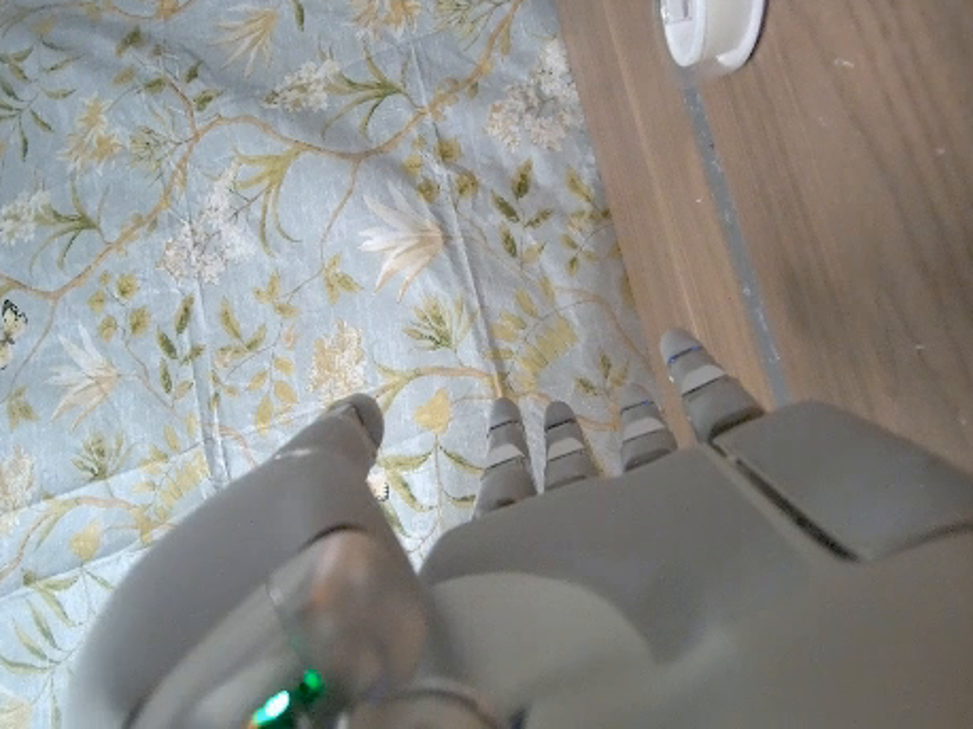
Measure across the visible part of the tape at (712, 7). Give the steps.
True size ≈ 4.0 cm
Opposite edges: (661, 19), (761, 19)
Size in pixels = 761 - 661 = 100 px
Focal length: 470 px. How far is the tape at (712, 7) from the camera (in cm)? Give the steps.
Depth = focal length * true size / size in pixels = 470 * 4.0 / 100 = 18.8 cm
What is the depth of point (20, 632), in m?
0.529
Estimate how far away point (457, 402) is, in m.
0.473
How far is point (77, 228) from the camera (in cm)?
61.6
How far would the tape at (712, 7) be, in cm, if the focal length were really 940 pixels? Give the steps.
Depth = focal length * true size / size in pixels = 940 * 4.0 / 100 = 37.6 cm
